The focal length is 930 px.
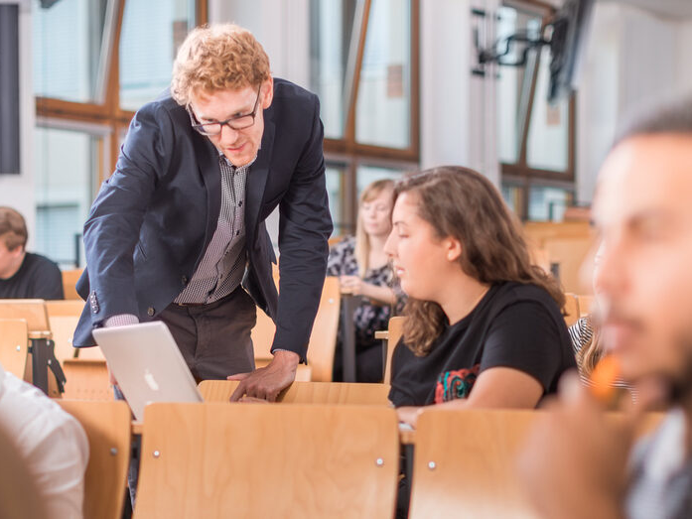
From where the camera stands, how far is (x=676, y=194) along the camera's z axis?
0.54 meters

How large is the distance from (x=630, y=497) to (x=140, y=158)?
1.69 meters

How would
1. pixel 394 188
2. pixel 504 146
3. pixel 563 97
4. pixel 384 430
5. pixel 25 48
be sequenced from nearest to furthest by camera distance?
pixel 384 430, pixel 394 188, pixel 25 48, pixel 563 97, pixel 504 146

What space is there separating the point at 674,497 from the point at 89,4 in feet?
21.0

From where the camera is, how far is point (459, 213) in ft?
6.32

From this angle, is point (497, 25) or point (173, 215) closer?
point (173, 215)

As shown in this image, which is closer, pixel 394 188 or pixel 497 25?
pixel 394 188

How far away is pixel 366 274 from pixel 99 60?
2954 millimetres

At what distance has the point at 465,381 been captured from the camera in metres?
1.87

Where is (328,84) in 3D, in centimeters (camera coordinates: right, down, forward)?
(-16, -155, 823)

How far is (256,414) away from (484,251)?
1.90ft

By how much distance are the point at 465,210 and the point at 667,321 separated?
4.67ft

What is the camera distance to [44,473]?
1.43 meters

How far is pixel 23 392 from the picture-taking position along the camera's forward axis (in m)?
1.48

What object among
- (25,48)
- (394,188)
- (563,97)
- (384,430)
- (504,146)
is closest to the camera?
(384,430)

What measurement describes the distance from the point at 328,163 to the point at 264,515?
21.7ft

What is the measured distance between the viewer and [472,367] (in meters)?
1.88

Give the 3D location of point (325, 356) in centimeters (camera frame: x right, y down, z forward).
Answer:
(-9, 41, 387)

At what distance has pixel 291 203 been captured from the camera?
2.37m

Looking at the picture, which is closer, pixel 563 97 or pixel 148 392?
pixel 148 392

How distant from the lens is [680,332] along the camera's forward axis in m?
0.51

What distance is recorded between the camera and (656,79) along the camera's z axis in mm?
12464

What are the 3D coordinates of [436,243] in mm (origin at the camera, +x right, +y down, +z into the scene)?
(187, -33, 1927)
